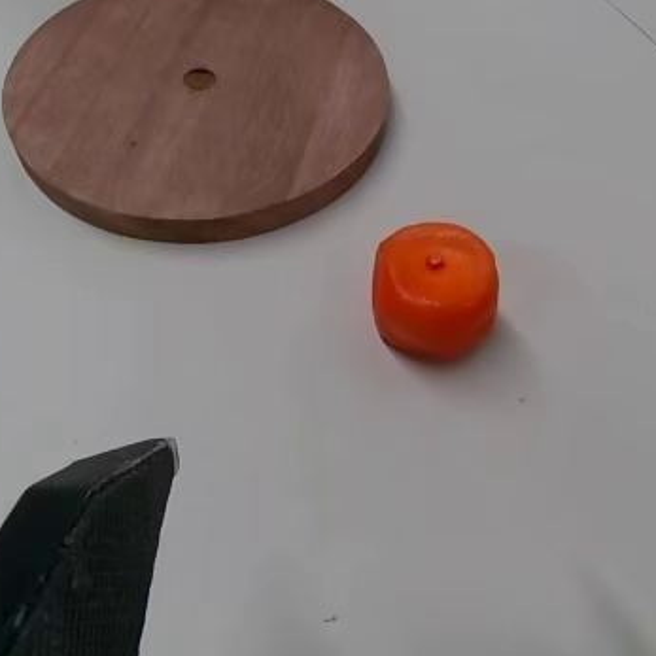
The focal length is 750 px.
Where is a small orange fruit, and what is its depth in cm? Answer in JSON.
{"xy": [433, 269], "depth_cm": 21.3}
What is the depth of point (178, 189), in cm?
24.8
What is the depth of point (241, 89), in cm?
27.3
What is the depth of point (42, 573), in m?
0.064
